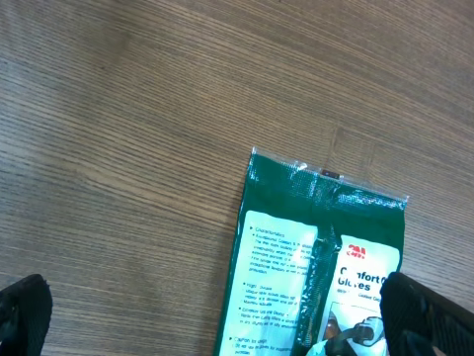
Prompt: If the green plastic glove packet at pixel (x=319, y=242) were removed, would the number of items to the left of the gripper, from the camera's view, go down?
Response: No

Prompt: Counting everything to the gripper's left as seen by the camera, is the green plastic glove packet at pixel (x=319, y=242) one of the things counted?
Response: No

